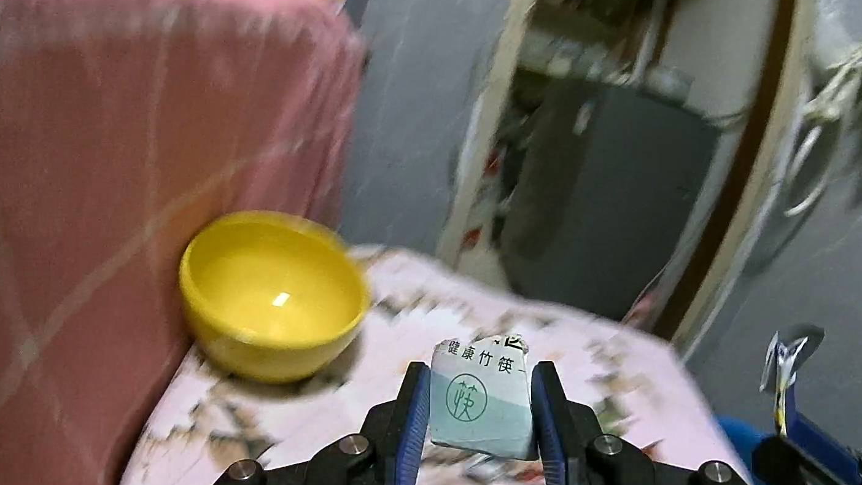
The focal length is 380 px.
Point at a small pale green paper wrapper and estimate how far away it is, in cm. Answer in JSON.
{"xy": [480, 398], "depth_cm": 10.8}
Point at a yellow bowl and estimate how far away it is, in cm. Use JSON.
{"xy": [273, 294], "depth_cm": 28.6}
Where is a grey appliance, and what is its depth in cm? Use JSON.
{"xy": [605, 190], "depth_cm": 109.2}
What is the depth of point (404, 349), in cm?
29.3
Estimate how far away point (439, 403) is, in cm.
11.2
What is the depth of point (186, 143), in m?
0.155
